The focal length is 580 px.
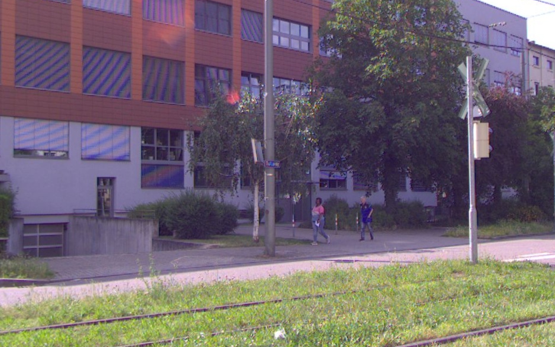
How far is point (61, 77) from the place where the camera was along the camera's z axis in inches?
1294

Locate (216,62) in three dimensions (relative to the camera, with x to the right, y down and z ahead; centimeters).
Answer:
(-408, -712, 3900)

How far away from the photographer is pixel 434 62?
35468mm

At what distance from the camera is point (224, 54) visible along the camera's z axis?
129 ft

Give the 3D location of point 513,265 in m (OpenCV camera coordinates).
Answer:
(4.64, 1.74, 11.28)

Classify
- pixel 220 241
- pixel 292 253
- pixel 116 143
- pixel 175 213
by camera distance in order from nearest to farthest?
pixel 292 253, pixel 220 241, pixel 175 213, pixel 116 143

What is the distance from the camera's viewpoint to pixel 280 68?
42.3 metres

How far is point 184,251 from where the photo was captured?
17067 millimetres

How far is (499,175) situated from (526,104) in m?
5.07

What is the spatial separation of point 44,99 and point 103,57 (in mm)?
4301

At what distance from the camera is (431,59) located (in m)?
32.4

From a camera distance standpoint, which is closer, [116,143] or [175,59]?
[116,143]

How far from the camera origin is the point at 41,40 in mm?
32281

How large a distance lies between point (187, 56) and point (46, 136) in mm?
10108

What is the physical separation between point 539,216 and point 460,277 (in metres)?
26.2

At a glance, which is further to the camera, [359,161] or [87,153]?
[87,153]

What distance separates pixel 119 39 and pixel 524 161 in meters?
24.8

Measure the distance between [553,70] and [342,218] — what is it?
49390 mm

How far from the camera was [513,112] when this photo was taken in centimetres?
3717

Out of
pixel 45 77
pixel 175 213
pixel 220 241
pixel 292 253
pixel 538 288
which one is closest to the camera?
pixel 538 288

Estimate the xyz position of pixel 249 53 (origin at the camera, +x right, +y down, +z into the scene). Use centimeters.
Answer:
(-196, -804, 4070)

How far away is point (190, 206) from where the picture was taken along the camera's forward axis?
22697mm

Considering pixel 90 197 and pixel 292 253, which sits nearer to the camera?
pixel 292 253
